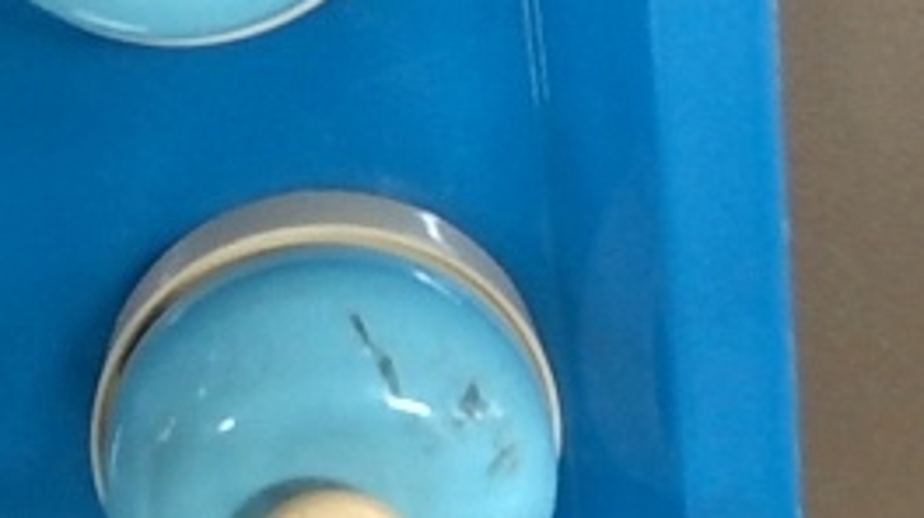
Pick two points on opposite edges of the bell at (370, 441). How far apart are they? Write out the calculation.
Physical span ≈ 5.8 cm
Endpoints: (96, 441), (558, 441)
Span in the image = 558 - 96 = 462 px
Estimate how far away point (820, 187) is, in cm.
18.9
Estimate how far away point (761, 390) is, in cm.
16.1
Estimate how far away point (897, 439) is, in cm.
19.9
